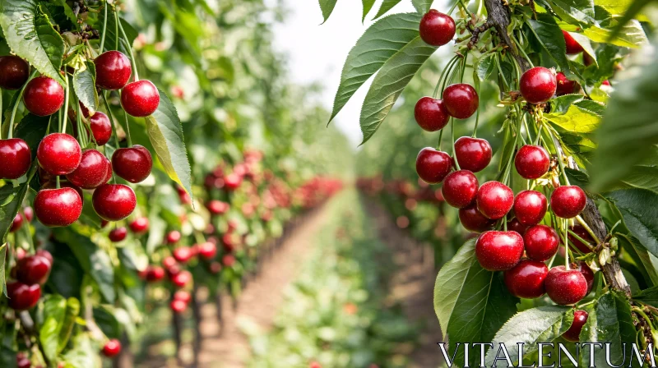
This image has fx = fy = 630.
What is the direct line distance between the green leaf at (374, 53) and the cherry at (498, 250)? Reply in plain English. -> Around 13.0 cm, point to point.
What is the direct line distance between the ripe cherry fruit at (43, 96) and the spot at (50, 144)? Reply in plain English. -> Around 2.6 cm, point to point.
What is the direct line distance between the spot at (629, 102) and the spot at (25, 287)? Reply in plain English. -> Around 41.5 cm, point to point.
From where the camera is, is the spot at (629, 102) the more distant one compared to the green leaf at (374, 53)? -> No.
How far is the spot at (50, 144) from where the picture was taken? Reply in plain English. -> Depth: 31.7 cm.
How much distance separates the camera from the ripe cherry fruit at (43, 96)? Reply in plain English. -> The depth is 32.2 cm.
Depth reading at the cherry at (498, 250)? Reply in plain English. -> Its depth is about 33.7 cm.
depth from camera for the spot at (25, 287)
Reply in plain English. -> 45.3 cm from the camera.
